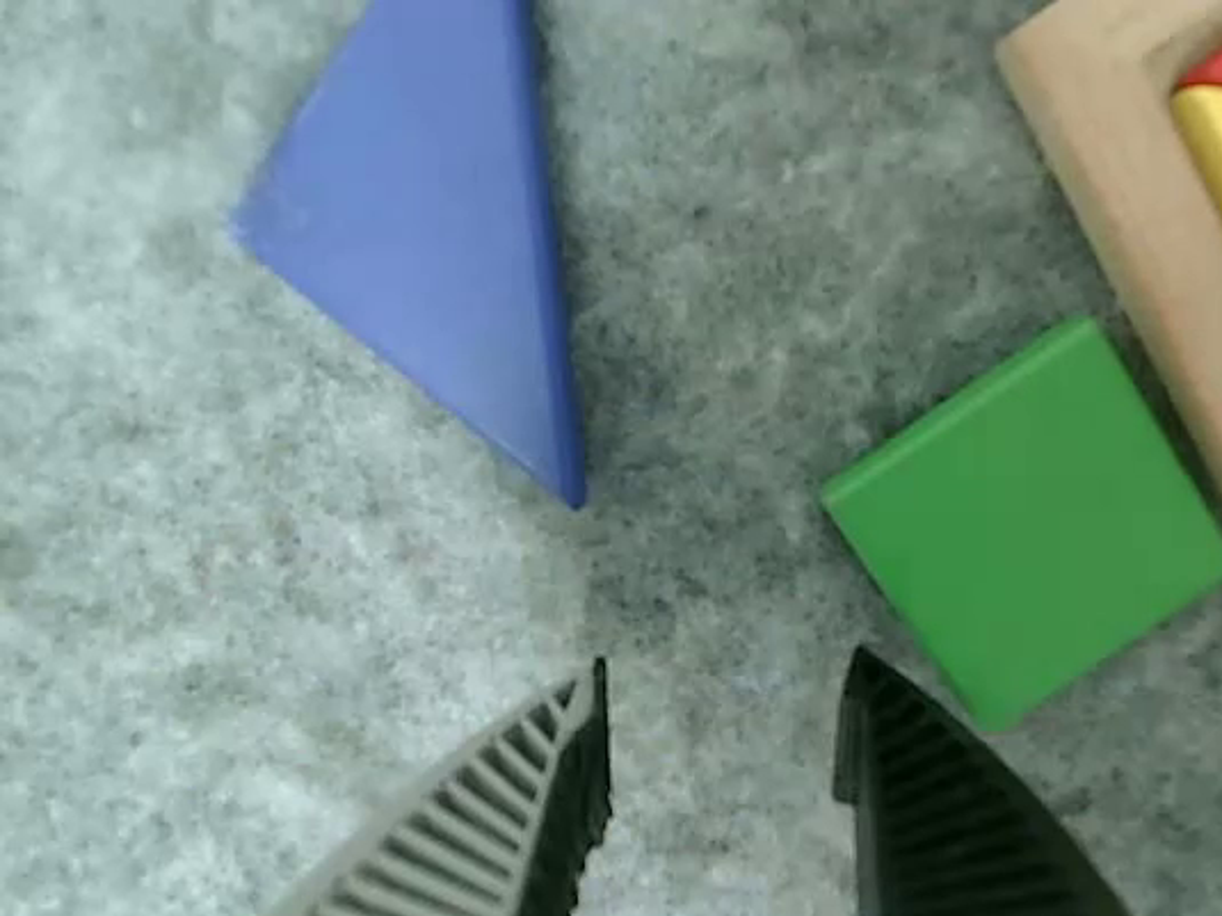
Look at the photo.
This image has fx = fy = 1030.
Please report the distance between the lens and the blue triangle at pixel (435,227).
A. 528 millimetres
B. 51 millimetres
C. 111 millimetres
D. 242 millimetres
C. 111 millimetres
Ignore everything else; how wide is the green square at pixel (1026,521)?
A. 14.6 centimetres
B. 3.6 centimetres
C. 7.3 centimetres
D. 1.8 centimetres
B. 3.6 centimetres
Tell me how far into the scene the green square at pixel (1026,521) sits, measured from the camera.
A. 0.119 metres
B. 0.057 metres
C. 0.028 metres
A. 0.119 metres
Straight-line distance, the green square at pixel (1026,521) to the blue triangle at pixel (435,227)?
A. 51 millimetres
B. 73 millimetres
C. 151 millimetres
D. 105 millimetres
B. 73 millimetres
